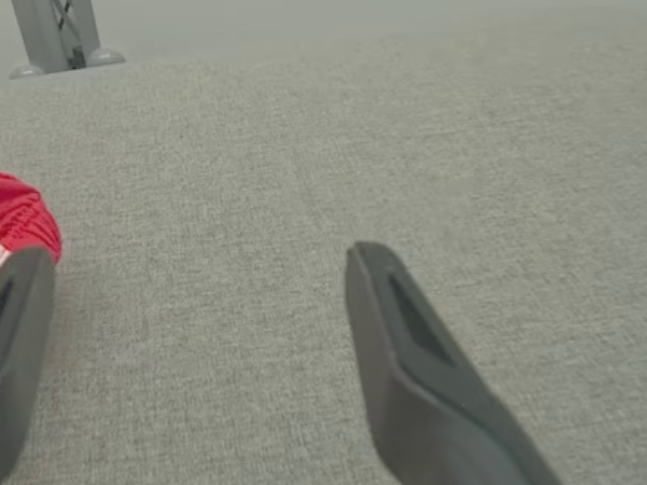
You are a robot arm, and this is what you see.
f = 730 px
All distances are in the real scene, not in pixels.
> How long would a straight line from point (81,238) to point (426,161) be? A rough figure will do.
14 cm.
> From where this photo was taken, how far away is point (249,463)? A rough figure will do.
19 cm.
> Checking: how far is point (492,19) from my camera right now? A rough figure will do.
43 cm.
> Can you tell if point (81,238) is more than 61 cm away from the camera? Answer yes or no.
No.
